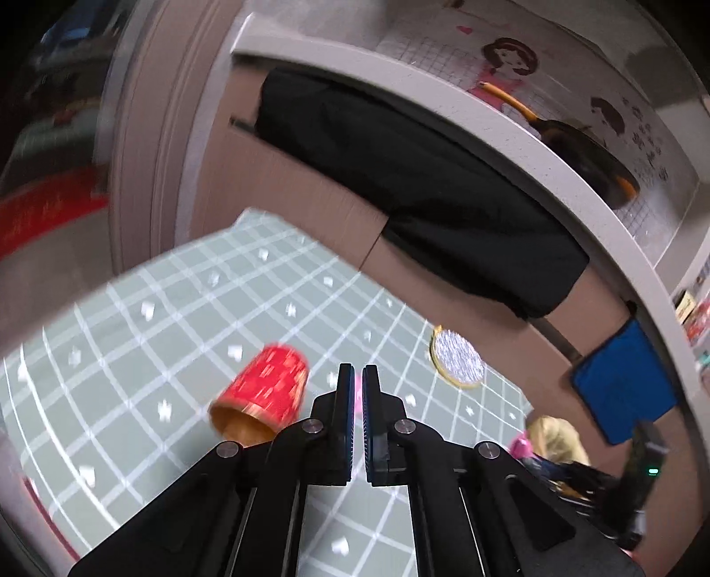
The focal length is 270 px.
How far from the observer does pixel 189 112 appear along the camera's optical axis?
0.407 m

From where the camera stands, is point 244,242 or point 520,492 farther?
point 244,242

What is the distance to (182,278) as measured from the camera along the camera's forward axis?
0.273 metres

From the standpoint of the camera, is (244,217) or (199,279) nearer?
(199,279)

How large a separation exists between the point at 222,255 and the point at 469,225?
35.5 cm

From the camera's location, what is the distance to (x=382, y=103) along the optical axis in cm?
34.7

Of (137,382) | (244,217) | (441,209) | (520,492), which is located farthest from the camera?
(244,217)

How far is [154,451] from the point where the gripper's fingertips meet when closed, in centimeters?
17.6

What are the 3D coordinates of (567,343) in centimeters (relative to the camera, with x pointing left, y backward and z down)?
(-38.3, -38.0, 8.0)

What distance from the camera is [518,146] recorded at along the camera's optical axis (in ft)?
0.917

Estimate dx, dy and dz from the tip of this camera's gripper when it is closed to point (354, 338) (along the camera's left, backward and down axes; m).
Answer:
(0.002, -0.217, 0.015)

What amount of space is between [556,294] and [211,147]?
30.39 inches

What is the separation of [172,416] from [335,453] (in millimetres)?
186

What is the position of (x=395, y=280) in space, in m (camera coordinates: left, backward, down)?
(-0.069, -0.475, -0.033)

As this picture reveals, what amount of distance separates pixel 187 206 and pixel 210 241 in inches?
15.59

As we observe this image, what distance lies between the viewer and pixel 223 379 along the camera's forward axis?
22.4 centimetres

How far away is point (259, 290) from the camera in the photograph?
0.328m

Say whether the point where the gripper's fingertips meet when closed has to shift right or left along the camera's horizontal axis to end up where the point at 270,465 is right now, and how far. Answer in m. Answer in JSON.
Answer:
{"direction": "left", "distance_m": 0.021}

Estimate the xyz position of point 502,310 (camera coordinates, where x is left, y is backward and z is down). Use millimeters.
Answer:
(-246, -412, 19)

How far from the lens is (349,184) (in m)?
0.428

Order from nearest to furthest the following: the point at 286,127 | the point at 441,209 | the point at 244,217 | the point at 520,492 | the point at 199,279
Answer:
the point at 520,492 < the point at 199,279 < the point at 441,209 < the point at 286,127 < the point at 244,217

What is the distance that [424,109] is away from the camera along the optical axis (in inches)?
12.54

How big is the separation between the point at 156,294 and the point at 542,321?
1.845ft

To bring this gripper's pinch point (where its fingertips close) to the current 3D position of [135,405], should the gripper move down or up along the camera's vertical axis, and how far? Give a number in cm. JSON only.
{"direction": "down", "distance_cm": 5.2}

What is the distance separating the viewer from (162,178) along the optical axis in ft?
1.567

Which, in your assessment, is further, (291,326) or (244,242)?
(244,242)

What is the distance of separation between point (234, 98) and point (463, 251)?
22.69 inches
